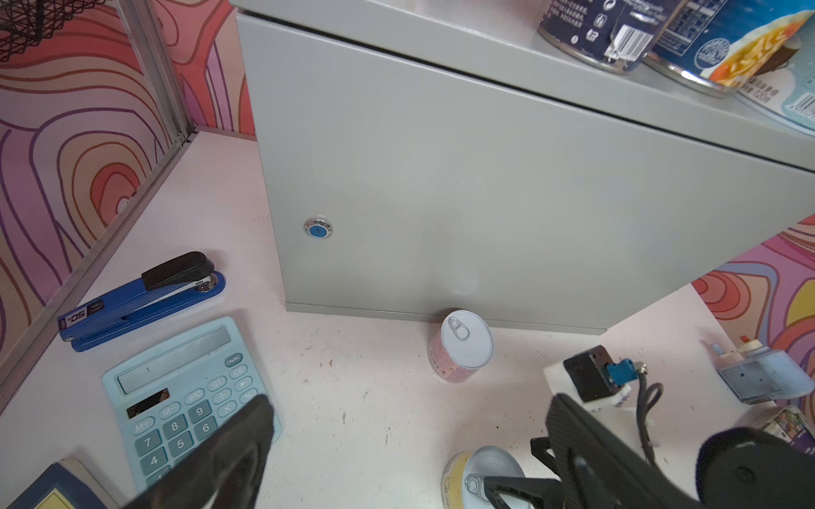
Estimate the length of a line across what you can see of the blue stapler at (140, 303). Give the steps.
Physical span ≈ 5.3 cm
Opposite edges: (131, 281), (149, 323)
Apparent span = √((149 − 131)² + (323 − 281)²) = 46 px
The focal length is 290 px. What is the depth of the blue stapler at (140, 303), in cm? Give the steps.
Depth = focal length × physical span ÷ apparent span = 290 × 5.3 ÷ 46 = 33.4 cm
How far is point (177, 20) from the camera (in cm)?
46.8
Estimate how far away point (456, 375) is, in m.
0.374
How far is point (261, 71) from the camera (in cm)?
17.2
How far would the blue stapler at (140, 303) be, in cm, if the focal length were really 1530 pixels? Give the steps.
Depth = focal length × physical span ÷ apparent span = 1530 × 5.3 ÷ 46 = 176.3 cm
